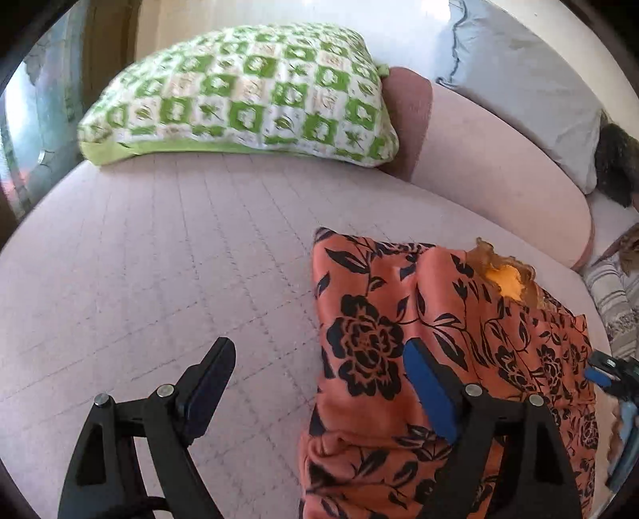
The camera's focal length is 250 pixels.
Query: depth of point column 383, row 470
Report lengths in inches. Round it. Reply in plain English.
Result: The camera is separated from point column 383, row 470 by 4 inches.
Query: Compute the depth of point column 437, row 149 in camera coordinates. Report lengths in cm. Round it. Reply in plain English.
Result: The z-distance from the camera to point column 437, row 149 is 42 centimeters.
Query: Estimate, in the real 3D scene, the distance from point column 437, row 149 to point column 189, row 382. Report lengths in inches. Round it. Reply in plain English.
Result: In the real scene, point column 437, row 149 and point column 189, row 382 are separated by 21 inches, point to point.
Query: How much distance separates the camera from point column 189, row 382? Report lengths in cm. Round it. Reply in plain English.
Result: The estimated depth of point column 189, row 382 from the camera is 7 centimeters.
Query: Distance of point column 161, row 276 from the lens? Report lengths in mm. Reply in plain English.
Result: From where the picture was taken, point column 161, row 276 is about 191 millimeters away.
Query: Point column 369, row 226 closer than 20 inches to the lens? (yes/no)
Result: yes
